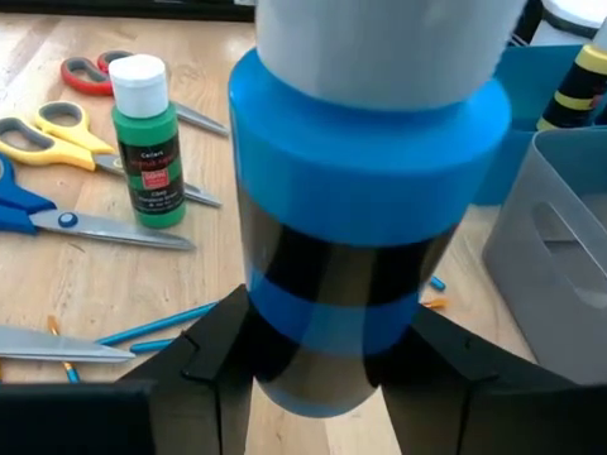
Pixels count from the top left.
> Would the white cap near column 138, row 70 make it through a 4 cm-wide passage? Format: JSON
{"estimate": true}
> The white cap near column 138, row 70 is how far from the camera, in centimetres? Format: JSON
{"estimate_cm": 19.8}
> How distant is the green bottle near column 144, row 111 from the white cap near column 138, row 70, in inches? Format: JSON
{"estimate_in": 0.8}
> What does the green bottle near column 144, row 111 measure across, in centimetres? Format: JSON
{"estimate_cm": 3.1}
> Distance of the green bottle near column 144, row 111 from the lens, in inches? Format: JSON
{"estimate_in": 8.0}
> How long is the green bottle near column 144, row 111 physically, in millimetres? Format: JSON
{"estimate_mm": 98}
